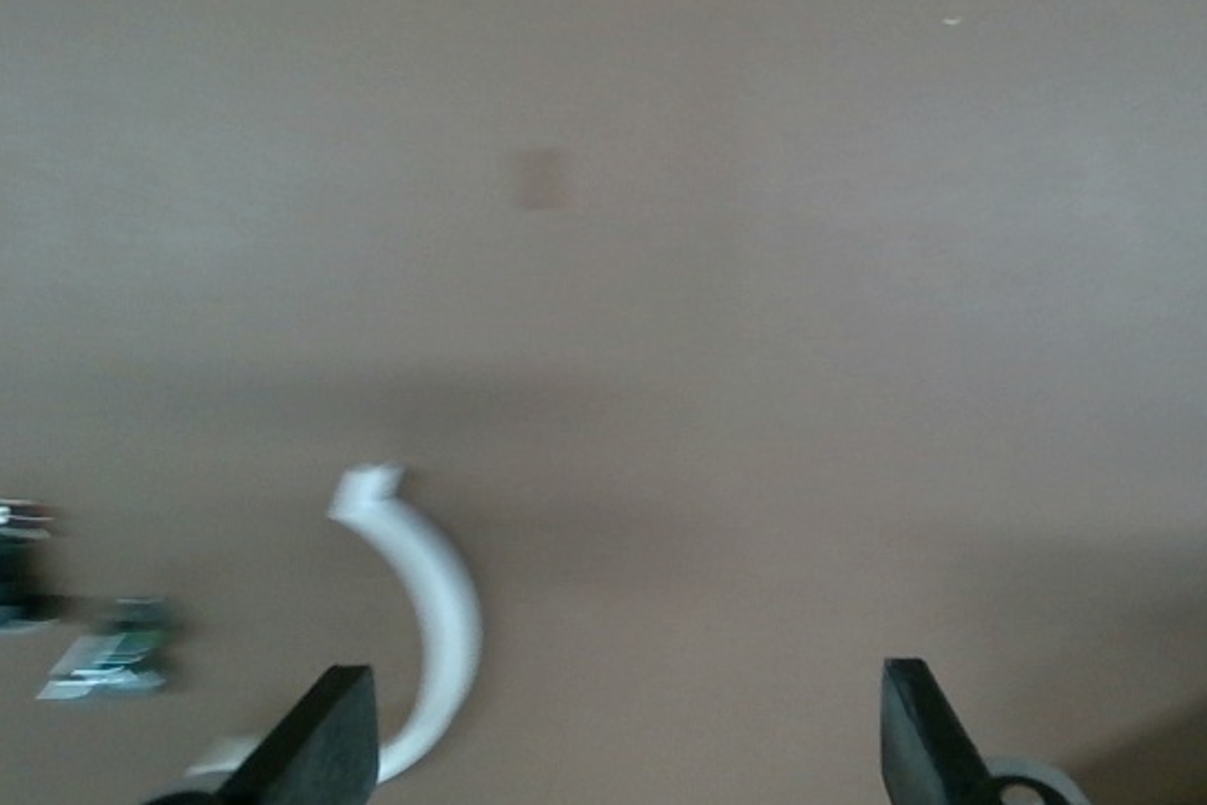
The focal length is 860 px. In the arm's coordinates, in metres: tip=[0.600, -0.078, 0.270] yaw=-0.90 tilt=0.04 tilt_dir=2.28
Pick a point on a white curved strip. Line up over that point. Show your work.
White curved strip: at (432, 573)
Spot straight below the gripper: (687, 430)
Offset right in the picture ~ -0.130 m
Offset up in the picture ~ -0.069 m
Picture right, in the arm's axes = (cos(yaw), sin(yaw)) = (cos(-0.90), sin(-0.90)) = (0.622, -0.783)
Picture up, in the arm's axes = (-sin(yaw), cos(yaw)) = (0.783, 0.622)
Move = offset right * picture right + offset up * picture up = -0.130 * (0.622, -0.783) + (-0.069) * (0.783, 0.622) = (-0.135, 0.059) m
Goal = tip + move = (0.600, -0.078) + (-0.135, 0.059) = (0.465, -0.019) m
Distance to move = sqrt((-0.135)**2 + 0.059**2) = 0.147 m
Lined up to begin with (within 0.02 m)? 0.147 >= 0.02, so no
